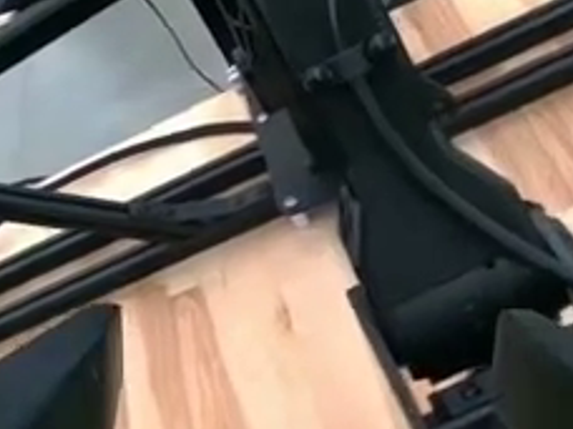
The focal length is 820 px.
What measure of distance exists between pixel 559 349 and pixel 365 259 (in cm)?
19.9

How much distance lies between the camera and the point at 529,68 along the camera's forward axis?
0.622 metres

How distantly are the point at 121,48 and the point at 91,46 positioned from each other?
148 mm

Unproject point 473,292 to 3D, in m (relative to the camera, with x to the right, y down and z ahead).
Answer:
(0.064, 0.027, 0.289)

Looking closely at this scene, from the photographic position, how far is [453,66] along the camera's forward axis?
2.153ft

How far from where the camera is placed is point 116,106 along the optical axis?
7.850 feet

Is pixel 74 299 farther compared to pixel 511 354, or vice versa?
pixel 74 299

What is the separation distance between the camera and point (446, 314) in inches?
11.41

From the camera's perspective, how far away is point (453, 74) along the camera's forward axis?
656mm

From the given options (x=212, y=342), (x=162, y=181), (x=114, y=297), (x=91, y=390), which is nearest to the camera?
(x=91, y=390)

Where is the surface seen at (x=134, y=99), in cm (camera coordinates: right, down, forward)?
(-45.2, -34.1, 238.7)

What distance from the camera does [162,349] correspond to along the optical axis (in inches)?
24.01

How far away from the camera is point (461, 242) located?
11.43 inches

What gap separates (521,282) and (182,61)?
87.24 inches

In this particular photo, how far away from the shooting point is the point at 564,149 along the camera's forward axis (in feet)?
1.924

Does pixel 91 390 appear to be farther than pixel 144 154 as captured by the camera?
No

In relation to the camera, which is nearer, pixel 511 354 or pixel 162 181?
pixel 511 354

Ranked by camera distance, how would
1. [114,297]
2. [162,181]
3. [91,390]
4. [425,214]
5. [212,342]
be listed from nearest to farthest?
1. [91,390]
2. [425,214]
3. [212,342]
4. [114,297]
5. [162,181]

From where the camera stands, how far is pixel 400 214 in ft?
0.953

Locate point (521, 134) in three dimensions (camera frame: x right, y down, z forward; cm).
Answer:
(17.1, -5.9, 61.0)

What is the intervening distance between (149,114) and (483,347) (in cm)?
209.0

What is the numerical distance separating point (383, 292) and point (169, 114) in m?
2.022

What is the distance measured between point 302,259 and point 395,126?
0.334 metres
